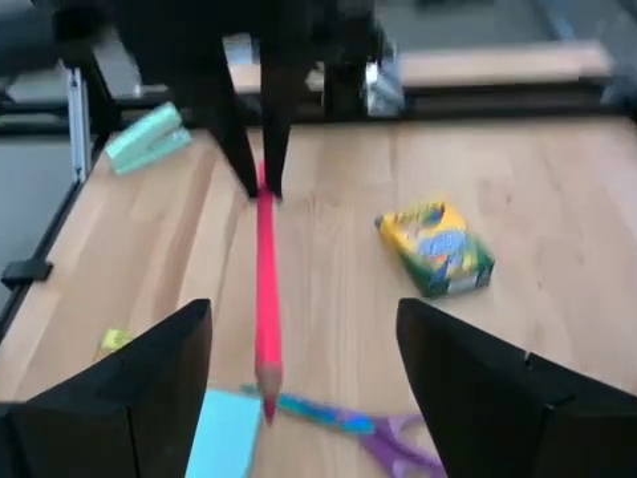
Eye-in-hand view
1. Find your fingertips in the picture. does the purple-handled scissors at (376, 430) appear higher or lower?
lower
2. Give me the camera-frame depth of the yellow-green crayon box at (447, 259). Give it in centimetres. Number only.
41.3
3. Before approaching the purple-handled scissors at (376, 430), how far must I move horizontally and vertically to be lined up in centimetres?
8.2 to the right / 21.0 down
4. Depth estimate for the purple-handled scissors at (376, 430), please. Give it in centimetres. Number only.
34.8
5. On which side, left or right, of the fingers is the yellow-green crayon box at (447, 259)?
right
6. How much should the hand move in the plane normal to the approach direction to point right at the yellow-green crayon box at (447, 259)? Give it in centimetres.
16.8 to the right / 10.5 down
